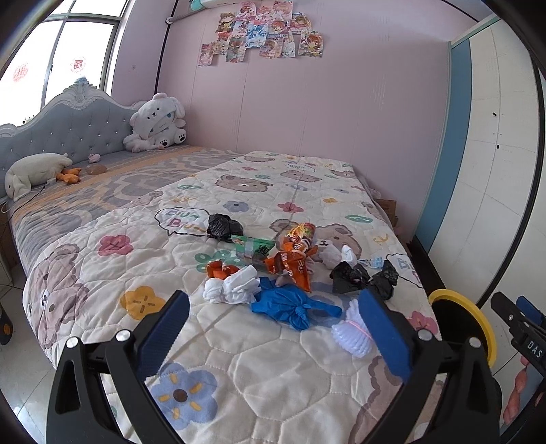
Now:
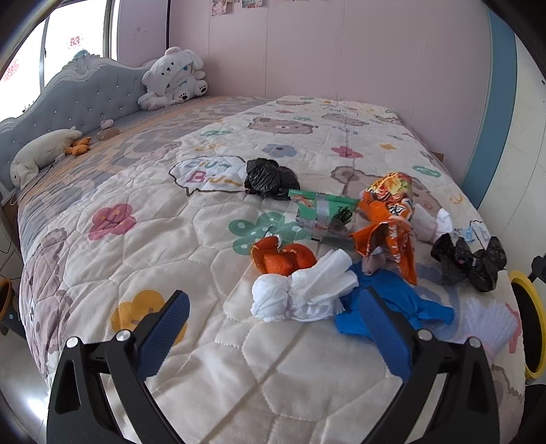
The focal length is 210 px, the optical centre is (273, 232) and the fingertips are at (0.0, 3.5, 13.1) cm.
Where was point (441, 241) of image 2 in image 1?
[340, 267]
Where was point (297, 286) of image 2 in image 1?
[226, 282]
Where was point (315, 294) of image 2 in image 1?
[235, 286]
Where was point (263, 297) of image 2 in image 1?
[209, 287]
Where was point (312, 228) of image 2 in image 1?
[243, 258]
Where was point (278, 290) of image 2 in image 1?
[217, 283]
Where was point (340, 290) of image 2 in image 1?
[249, 286]
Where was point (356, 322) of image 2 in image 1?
[261, 305]
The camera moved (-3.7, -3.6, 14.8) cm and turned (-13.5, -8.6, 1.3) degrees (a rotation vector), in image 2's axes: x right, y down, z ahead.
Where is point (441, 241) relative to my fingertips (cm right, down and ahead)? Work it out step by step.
Match in image 1: (340, 267)
Lens distortion: too large to triangulate
Depth by eye ≈ 19.9 cm
Right of the camera ≈ 21.0 cm
Down from the camera ≈ 1.2 cm
From the fingertips = (right, down, depth) - fingertips = (21.0, 1.2, 19.9) - (0.0, 3.5, 13.1) = (21.0, -2.3, 6.8) cm
Between the fingers? no
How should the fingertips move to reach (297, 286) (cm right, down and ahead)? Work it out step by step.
Match in image 1: (226, 282)
Lens distortion: small
With the camera's turn undone = (226, 282) rotated by (13.5, 8.6, -1.3) degrees = (260, 232)
Parallax in y = 232 - 286 = -54 px
Pixels from centre = 232 - 232 = 0 px
Depth = (focal length * move down - pixels from centre * move ahead) / parallax = (210 * (-3.6) - 0 * 14.8) / (-54) = (-756 - 0) / (-54) = -756 / (-54) = 14.0 cm
Right of the camera = (x - centre x) * depth / focal length = (297 - 273) * 14.0 / 210 = 1.6 cm
Down from the camera = (y - centre y) * depth / focal length = (286 - 232) * 14.0 / 210 = 3.6 cm
From the fingertips = (right, down, depth) - fingertips = (1.6, 3.6, 14.0) - (0.0, 3.5, 13.1) = (1.6, 0.1, 0.9) cm
Between the fingers? maybe
